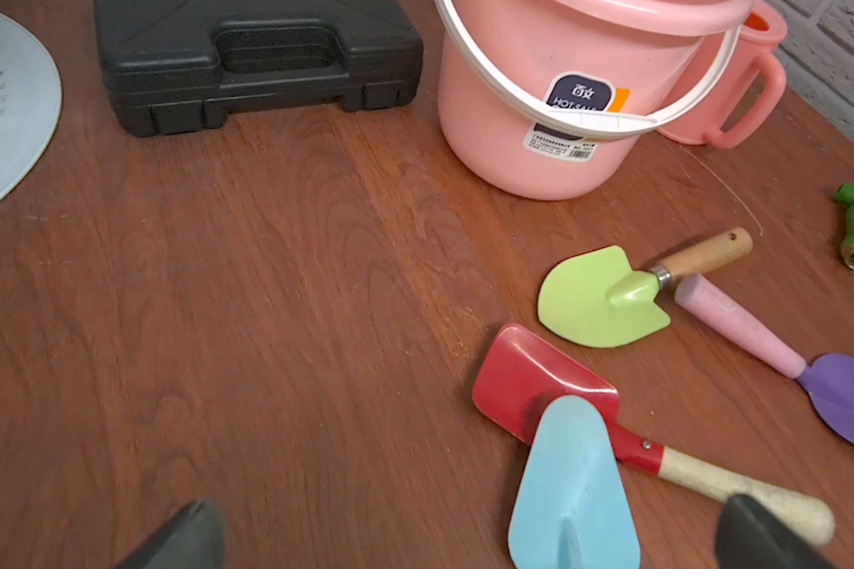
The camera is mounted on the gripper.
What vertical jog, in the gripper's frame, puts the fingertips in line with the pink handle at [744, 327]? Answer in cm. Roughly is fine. down 14 cm
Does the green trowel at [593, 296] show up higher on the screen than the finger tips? yes
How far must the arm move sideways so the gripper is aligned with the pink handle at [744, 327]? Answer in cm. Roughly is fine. right 19 cm
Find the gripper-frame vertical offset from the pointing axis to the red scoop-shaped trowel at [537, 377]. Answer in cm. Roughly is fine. down 14 cm
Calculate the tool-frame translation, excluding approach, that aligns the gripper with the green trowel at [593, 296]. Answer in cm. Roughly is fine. right 9 cm and down 13 cm
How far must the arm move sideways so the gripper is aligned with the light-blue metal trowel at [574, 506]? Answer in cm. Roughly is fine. right 5 cm
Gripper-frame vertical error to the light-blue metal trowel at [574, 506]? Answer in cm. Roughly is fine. down 16 cm
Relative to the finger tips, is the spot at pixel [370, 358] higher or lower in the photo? higher
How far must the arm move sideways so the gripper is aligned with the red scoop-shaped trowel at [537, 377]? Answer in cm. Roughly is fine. right 4 cm
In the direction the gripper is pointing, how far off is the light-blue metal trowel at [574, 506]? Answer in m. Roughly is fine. 0.12 m
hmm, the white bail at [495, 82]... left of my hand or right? right
